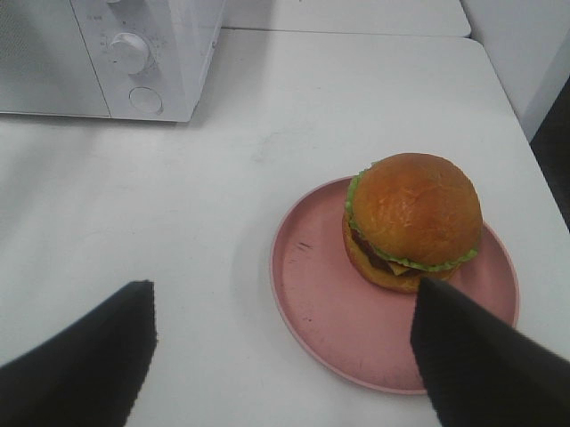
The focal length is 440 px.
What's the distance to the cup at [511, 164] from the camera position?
no cup in view
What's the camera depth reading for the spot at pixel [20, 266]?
0.399 m
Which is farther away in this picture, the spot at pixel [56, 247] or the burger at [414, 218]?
the spot at pixel [56, 247]
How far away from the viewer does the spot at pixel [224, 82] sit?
0.581 m
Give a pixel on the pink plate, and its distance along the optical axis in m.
[329, 311], 0.370 m
